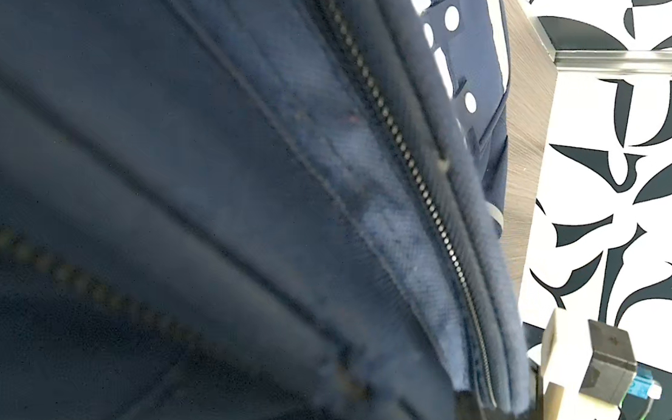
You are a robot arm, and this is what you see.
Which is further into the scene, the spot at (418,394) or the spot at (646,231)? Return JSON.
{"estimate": "spot at (646,231)"}

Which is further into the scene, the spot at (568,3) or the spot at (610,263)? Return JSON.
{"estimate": "spot at (610,263)"}

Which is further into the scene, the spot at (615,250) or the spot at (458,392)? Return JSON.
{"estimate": "spot at (615,250)"}

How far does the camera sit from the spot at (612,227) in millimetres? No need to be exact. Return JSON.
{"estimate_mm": 638}

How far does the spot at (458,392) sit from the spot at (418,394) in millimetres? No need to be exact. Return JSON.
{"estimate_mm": 12}

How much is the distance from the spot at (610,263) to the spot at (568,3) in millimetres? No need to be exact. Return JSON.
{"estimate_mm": 418}

